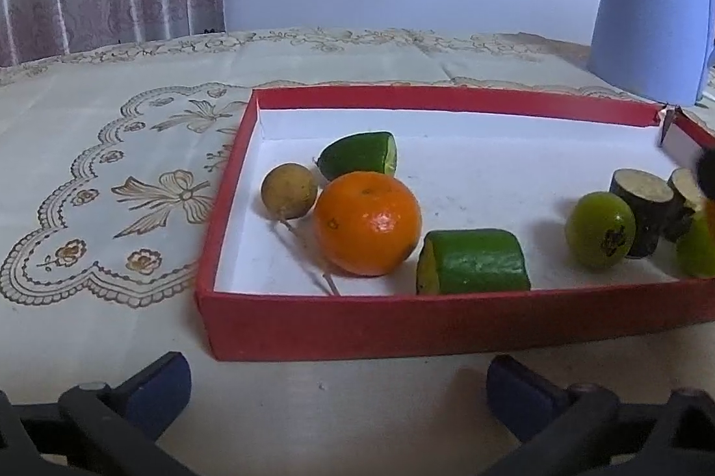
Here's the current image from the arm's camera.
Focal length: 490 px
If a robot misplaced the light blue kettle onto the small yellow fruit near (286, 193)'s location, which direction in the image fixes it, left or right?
Right.

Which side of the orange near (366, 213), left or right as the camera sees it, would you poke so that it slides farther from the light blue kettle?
Right.

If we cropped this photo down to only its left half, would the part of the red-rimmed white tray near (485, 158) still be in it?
No.

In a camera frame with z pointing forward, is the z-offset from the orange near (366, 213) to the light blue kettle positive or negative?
Positive.

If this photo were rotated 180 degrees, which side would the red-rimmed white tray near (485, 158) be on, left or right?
Left.

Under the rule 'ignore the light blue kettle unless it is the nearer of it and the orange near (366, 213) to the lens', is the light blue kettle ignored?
Yes.

